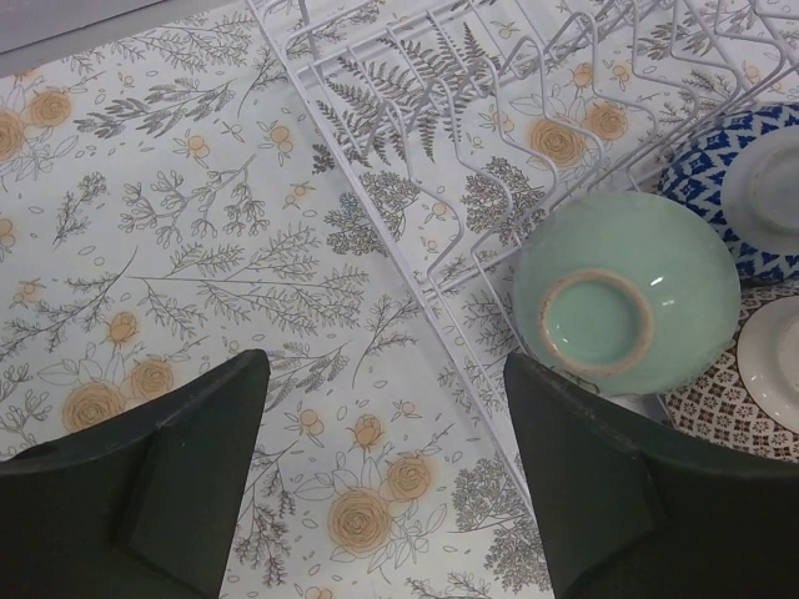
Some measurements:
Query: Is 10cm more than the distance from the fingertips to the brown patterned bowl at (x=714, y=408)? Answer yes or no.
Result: No
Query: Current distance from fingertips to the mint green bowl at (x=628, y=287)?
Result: ~13.4cm
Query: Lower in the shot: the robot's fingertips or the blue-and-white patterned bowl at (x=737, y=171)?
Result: The robot's fingertips
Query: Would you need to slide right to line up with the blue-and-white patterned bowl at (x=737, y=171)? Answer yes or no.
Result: Yes
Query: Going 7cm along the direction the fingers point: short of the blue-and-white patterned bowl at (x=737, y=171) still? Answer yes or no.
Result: Yes
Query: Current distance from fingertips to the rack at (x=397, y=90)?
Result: ~26.0cm
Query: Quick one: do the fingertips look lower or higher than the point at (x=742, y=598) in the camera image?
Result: Higher
